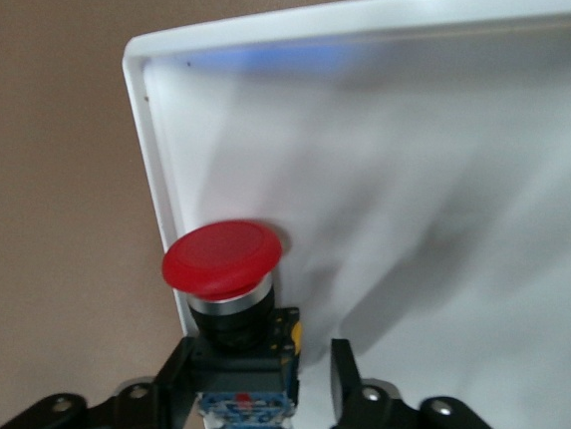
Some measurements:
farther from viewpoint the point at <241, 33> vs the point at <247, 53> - the point at <247, 53>
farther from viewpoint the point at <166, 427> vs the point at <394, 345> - the point at <394, 345>
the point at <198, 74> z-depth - 13 cm
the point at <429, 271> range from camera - 15 cm
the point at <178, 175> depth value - 15 cm
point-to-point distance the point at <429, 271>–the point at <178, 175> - 10 cm
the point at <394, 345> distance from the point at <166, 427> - 9 cm
